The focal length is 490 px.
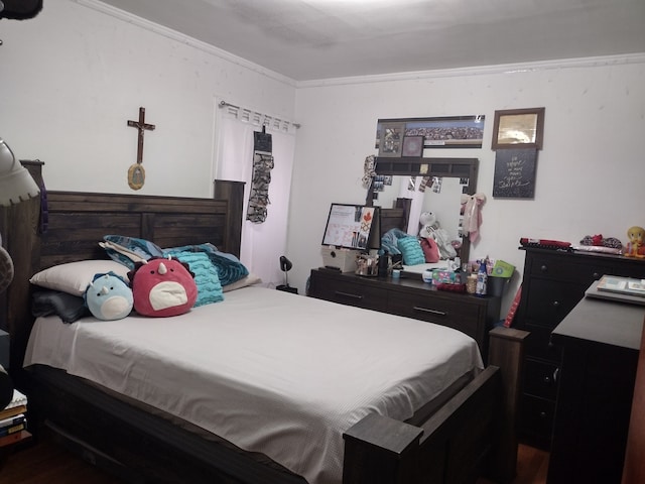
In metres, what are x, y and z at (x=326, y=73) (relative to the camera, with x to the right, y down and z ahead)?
(0.03, -1.36, 3.95)

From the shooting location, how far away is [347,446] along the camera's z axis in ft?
4.46

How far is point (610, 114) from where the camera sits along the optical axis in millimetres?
3068

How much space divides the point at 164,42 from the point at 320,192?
170 cm

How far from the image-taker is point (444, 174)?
3.64m

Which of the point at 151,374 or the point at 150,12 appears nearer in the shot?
the point at 151,374

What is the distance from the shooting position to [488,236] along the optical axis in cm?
349

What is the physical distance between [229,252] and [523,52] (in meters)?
2.38

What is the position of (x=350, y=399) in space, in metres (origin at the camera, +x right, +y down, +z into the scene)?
(0.09, 0.51, 1.59)

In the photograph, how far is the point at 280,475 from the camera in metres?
1.58

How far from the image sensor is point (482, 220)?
3.51 meters

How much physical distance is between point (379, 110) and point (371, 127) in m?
0.15

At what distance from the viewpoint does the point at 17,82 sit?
8.24 feet

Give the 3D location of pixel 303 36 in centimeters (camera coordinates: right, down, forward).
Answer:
(-12, -128, 306)

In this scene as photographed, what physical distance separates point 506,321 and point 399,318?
0.85 metres

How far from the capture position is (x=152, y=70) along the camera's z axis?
3.14 meters

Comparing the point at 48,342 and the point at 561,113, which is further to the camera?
the point at 561,113

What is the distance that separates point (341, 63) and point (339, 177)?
3.08ft

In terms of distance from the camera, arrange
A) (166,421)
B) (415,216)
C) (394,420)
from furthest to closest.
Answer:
(415,216) → (166,421) → (394,420)

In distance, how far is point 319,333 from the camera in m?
2.31

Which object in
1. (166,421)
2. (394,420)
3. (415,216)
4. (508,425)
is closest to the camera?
(394,420)

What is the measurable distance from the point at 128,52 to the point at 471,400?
2.72 metres

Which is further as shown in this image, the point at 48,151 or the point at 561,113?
the point at 561,113
